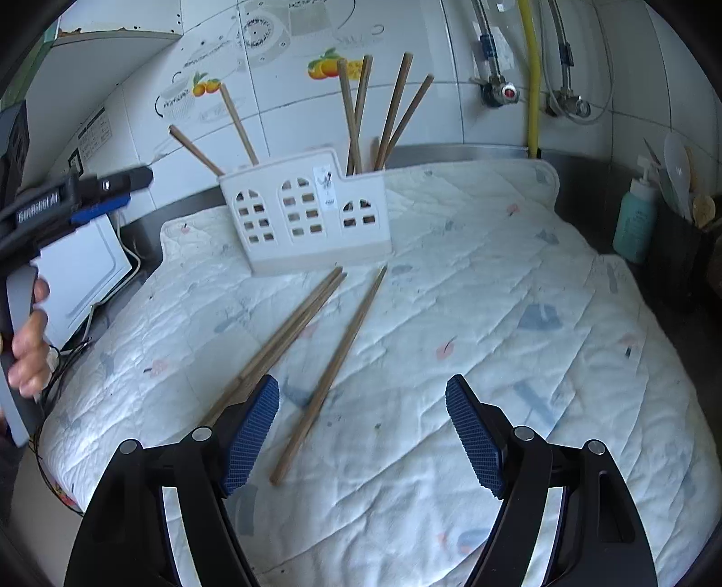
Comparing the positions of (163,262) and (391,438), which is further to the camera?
(163,262)

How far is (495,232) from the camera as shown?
1.143 ft

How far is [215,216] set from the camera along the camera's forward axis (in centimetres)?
46.2

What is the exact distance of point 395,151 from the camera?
394mm

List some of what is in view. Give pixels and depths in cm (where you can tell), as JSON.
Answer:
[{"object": "white appliance", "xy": [77, 271]}, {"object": "quilted white cloth", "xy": [497, 316], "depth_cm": 22.5}, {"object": "white slotted utensil holder", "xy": [307, 217], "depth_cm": 29.9}, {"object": "yellow hose", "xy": [533, 77]}, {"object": "teal bottle", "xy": [634, 221]}]

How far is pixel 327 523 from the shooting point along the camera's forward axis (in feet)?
0.398

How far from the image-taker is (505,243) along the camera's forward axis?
321 mm

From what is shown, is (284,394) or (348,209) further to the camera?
(348,209)

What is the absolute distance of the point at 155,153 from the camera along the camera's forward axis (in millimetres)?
405

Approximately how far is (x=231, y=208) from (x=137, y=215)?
0.468 m

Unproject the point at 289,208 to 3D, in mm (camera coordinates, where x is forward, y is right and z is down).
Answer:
(291, -79, -111)

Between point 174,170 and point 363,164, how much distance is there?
44.4 centimetres

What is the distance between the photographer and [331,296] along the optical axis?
288 mm

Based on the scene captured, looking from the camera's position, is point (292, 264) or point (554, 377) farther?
point (292, 264)

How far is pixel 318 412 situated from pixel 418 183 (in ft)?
1.179

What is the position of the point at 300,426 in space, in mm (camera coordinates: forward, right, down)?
(172, -40, 80)

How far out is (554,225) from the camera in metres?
0.343

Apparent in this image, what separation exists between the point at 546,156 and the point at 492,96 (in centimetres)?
13.2
